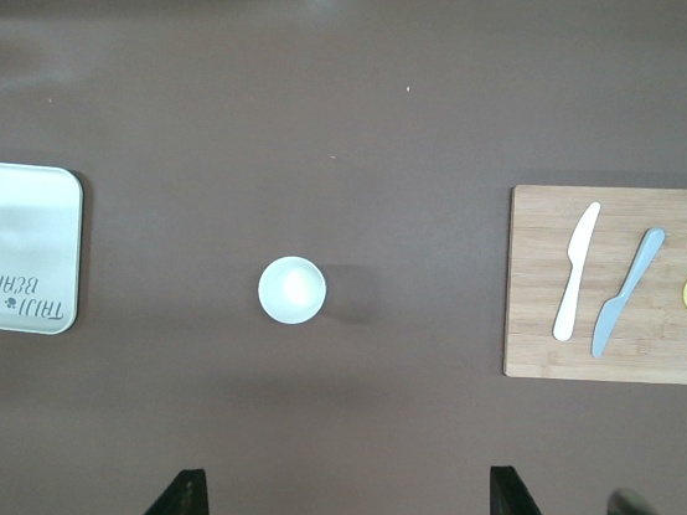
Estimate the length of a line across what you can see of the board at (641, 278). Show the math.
Real size ~ 23.6 cm
Opposite edges: (638, 381), (645, 189)
Size in the image = sqrt((645 - 638)**2 + (381 - 189)**2) = 192 px
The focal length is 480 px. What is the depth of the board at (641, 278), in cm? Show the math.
Distance = focal length * real size / size in the image = 480 * 23.6 / 192 = 59.0 cm
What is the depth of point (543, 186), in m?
0.585
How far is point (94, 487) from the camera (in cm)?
65.4
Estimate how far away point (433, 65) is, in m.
0.598
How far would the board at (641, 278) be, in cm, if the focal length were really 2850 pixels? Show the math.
Distance = focal length * real size / size in the image = 2850 * 23.6 / 192 = 350.3 cm
